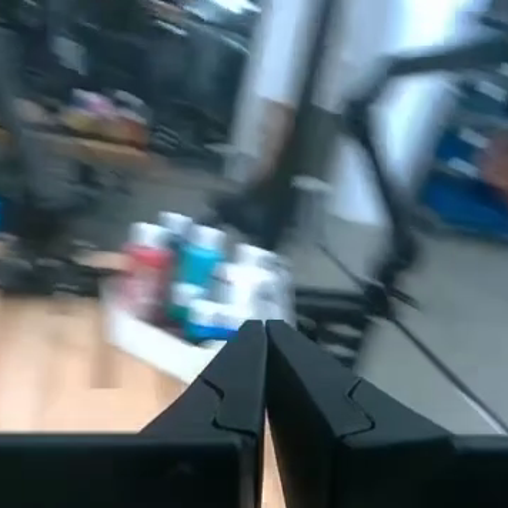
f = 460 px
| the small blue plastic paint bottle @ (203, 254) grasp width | 5 centimetres |
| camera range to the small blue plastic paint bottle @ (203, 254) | 59 centimetres |
